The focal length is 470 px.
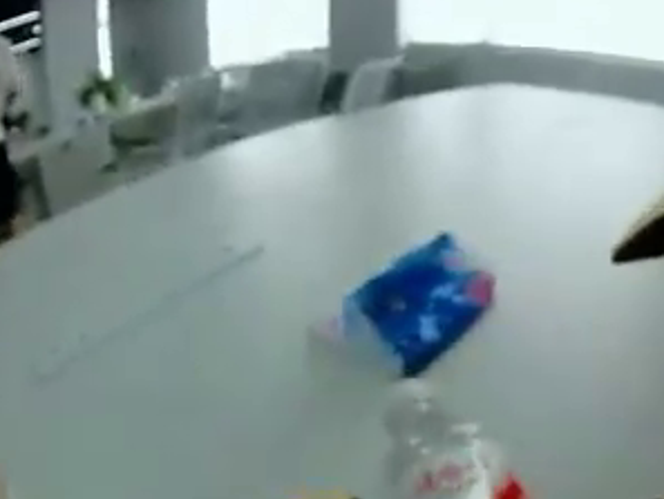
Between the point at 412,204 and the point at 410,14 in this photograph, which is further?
the point at 410,14

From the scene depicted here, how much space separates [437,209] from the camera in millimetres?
586

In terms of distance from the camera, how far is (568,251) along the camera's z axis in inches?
17.24

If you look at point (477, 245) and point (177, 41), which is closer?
point (477, 245)

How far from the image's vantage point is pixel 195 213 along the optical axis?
702 mm

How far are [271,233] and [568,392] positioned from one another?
403 millimetres

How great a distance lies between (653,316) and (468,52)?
8.222ft

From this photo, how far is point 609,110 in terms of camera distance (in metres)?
1.272

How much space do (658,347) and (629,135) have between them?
34.13 inches

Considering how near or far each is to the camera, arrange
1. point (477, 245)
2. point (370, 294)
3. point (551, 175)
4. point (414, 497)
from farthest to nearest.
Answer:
point (551, 175) → point (477, 245) → point (370, 294) → point (414, 497)

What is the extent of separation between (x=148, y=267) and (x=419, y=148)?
0.546m

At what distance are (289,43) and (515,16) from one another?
1.891m

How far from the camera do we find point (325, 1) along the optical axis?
3135 millimetres

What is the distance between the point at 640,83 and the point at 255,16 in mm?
3110

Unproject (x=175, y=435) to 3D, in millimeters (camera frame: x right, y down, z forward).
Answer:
(-114, 116, 294)

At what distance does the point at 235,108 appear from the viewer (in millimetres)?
2750

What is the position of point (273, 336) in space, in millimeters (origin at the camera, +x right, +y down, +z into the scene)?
(-49, 68, 380)

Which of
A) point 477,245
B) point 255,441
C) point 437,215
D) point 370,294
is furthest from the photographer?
point 437,215

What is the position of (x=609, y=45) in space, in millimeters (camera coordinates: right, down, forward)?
(1256, -1059, 1897)

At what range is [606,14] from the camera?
1848 millimetres

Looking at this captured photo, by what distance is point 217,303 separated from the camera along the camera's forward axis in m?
0.445

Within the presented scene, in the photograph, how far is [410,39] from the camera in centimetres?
275.8
